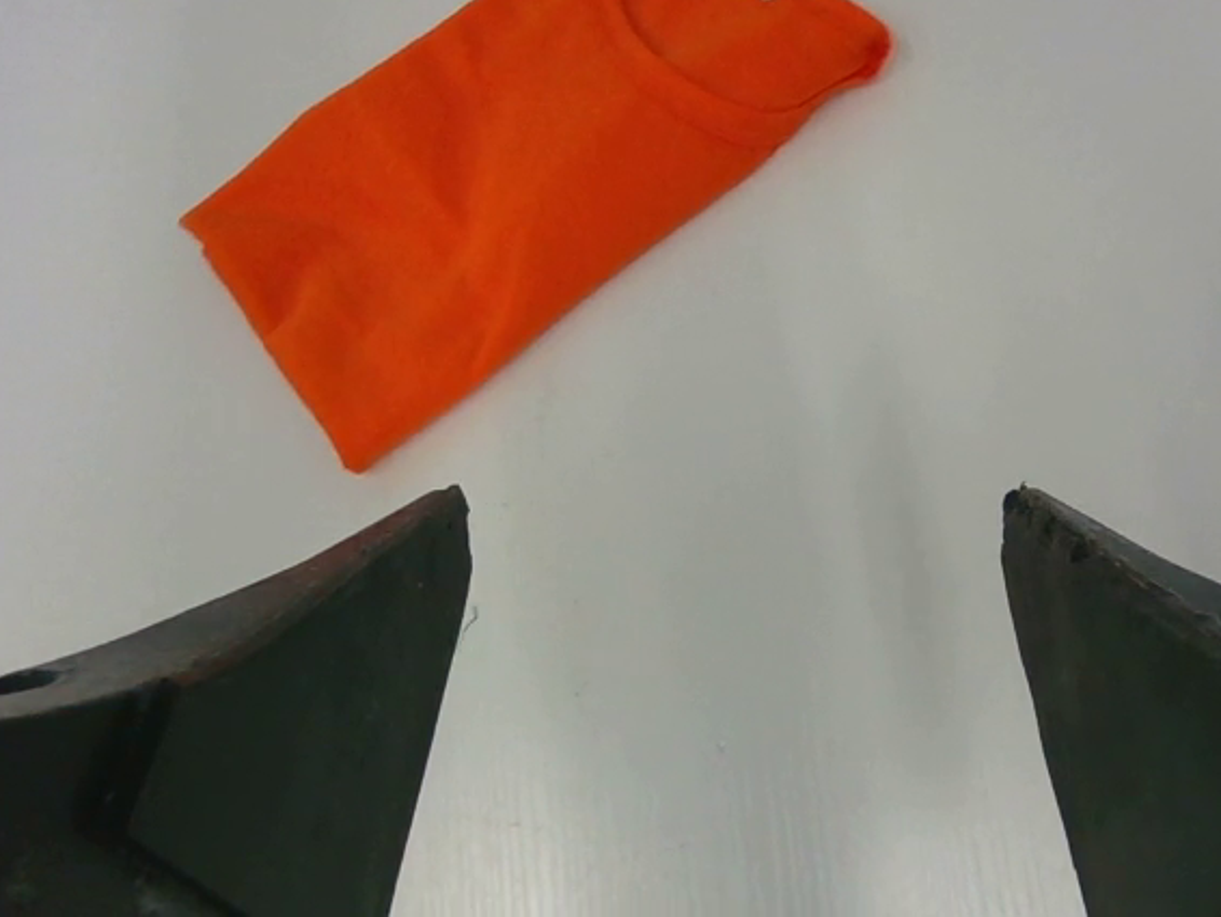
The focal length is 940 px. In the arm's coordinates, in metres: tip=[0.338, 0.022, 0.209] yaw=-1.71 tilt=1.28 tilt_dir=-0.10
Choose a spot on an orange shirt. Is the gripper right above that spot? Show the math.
Orange shirt: pixel (508, 160)
Where the gripper would land: (802, 659)
Gap right in the picture ≈ -0.121 m
Gap up in the picture ≈ 0.208 m
Picture right, in the arm's axes = (cos(yaw), sin(yaw)) = (cos(-1.71), sin(-1.71)) = (-0.139, -0.990)
Picture up, in the arm's axes = (-sin(yaw), cos(yaw)) = (0.990, -0.139)
Move = gap right * picture right + gap up * picture up = -0.121 * (-0.139, -0.990) + 0.208 * (0.990, -0.139) = (0.223, 0.091) m
Target = tip + move = (0.338, 0.022) + (0.223, 0.091) = (0.561, 0.113) m
Length of the move = sqrt(0.223^2 + 0.091^2) = 0.241 m
Lined up (within 0.02 m)? 0.241 >= 0.02, so no
